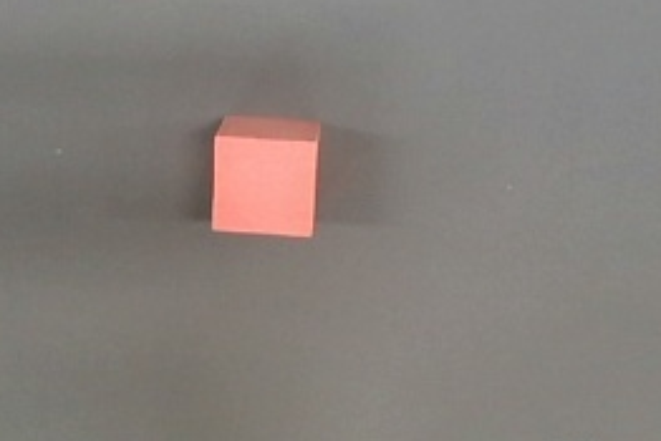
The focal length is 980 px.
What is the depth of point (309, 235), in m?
0.66
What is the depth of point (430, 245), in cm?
65.7
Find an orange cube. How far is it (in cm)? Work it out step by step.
Location: (266, 180)
Edge pixels: (261, 236), (269, 118)
Size in pixels = √((269 - 261)² + (236 - 118)²) = 118 px
True size ≈ 7.4 cm
Distance = focal length × true size / size in pixels = 980 × 7.4 / 118 = 61.5 cm
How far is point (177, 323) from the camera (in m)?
0.67
